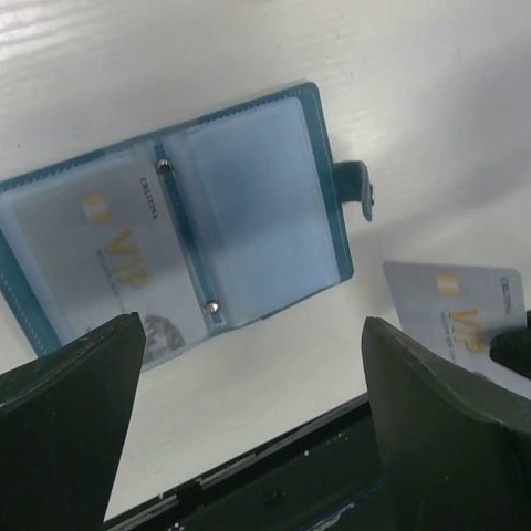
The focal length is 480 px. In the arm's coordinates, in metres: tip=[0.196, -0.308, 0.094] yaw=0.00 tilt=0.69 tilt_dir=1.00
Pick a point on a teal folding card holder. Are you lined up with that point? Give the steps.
Teal folding card holder: pixel (175, 227)
Spot straight below the gripper: (191, 258)
Gap right in the picture ≈ -0.007 m
Gap up in the picture ≈ 0.015 m
Picture right, in the arm's axes = (cos(yaw), sin(yaw)) = (cos(0.00), sin(0.00)) = (1.000, 0.000)
Picture up, in the arm's axes = (-sin(yaw), cos(yaw)) = (0.000, 1.000)
Move = gap right * picture right + gap up * picture up = -0.007 * (1.000, 0.000) + 0.015 * (0.000, 1.000) = (-0.007, 0.015) m
Target = tip + move = (0.196, -0.308) + (-0.007, 0.015) = (0.189, -0.293) m
Distance to move = sqrt((-0.007)^2 + 0.015^2) = 0.017 m
Lined up (within 0.02 m)? 0.017 < 0.02, so yes
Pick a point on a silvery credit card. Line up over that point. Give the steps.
Silvery credit card: pixel (459, 301)
Spot straight below the gripper: (191, 258)
Gap right in the picture ≈ 0.100 m
Gap up in the picture ≈ -0.013 m
Picture right, in the arm's axes = (cos(yaw), sin(yaw)) = (cos(0.00), sin(0.00)) = (1.000, 0.000)
Picture up, in the arm's axes = (-sin(yaw), cos(yaw)) = (0.000, 1.000)
Move = gap right * picture right + gap up * picture up = 0.100 * (1.000, 0.000) + (-0.013) * (0.000, 1.000) = (0.100, -0.013) m
Target = tip + move = (0.196, -0.308) + (0.100, -0.013) = (0.296, -0.321) m
Distance to move = sqrt(0.100^2 + (-0.013)^2) = 0.101 m
Lined up to begin with (within 0.02 m)? 0.101 >= 0.02, so no
